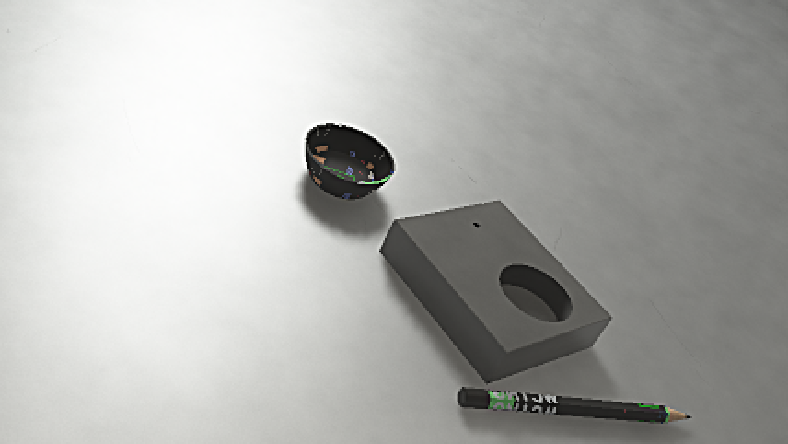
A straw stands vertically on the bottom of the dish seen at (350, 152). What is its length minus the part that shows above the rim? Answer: 1.6 cm.
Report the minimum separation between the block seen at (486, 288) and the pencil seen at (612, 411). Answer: 0.9 cm.
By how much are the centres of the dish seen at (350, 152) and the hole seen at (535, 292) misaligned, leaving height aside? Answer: 14.2 cm.
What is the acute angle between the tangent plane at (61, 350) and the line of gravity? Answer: 90°.
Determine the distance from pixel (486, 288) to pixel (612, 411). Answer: 9.1 cm.
